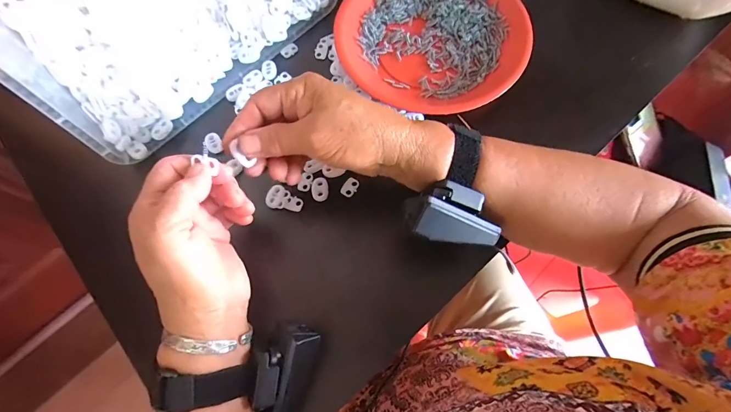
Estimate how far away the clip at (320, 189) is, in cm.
33.3
